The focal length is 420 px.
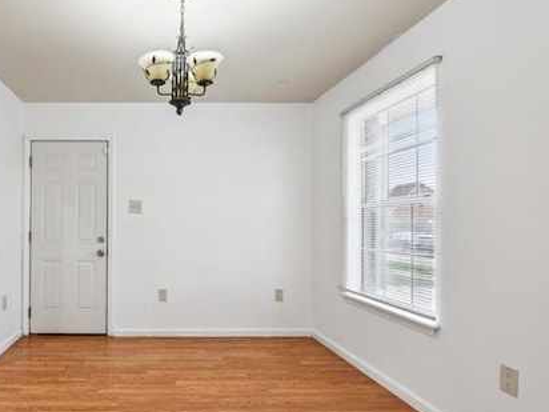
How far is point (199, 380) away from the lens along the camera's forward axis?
3153mm

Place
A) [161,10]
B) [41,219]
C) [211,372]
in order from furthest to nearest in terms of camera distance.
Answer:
[41,219]
[211,372]
[161,10]

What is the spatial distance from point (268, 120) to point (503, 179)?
2763 mm

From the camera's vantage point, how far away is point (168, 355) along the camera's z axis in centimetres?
374

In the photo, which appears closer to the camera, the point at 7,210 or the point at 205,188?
the point at 7,210

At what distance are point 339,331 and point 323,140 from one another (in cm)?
187

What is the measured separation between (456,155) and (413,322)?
107 cm

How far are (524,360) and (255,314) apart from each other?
2806 mm

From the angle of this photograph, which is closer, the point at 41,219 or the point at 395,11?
the point at 395,11

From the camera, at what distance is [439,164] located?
8.88 ft

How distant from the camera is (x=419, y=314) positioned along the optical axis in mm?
2880

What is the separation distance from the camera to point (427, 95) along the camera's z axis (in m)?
2.87

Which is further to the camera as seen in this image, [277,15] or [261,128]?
[261,128]

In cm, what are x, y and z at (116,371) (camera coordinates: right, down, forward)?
(-127, 133, 325)

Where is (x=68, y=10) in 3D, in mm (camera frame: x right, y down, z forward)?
(-1222, -1163, 2398)

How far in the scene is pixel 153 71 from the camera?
226 cm

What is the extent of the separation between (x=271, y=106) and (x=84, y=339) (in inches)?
123

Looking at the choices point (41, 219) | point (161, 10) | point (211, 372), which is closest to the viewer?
point (161, 10)

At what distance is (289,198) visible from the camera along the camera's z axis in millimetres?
4650

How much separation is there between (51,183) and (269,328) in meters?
2.78

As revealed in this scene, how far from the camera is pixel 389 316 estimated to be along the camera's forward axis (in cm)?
315

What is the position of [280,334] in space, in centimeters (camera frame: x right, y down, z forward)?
(5, 137, 456)

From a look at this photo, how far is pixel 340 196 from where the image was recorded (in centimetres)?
401
